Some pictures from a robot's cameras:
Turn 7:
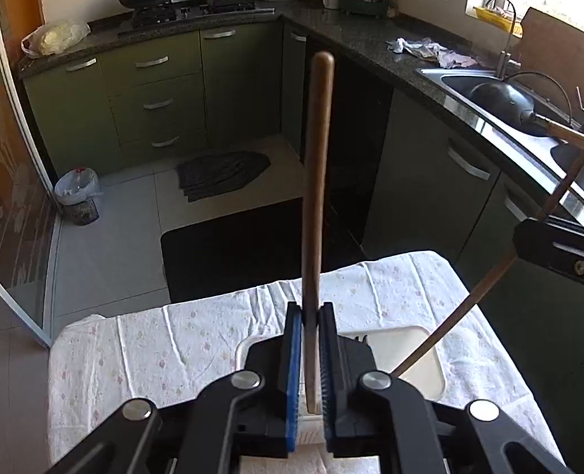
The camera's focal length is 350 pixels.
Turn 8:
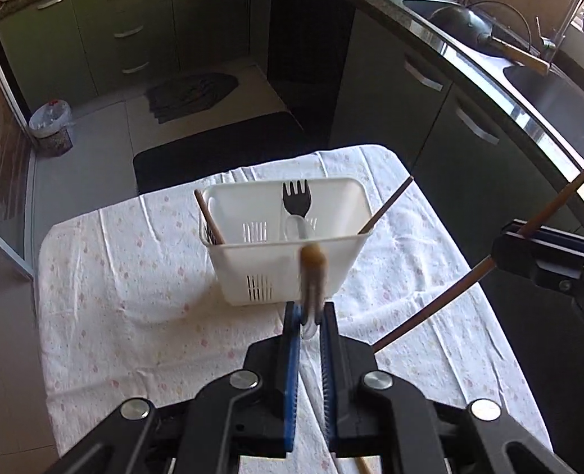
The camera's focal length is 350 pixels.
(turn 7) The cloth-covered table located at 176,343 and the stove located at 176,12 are 1660 mm apart.
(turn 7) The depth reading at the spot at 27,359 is 1028 mm.
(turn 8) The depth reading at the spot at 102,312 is 385 mm.
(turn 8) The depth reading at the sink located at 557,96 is 719 mm.
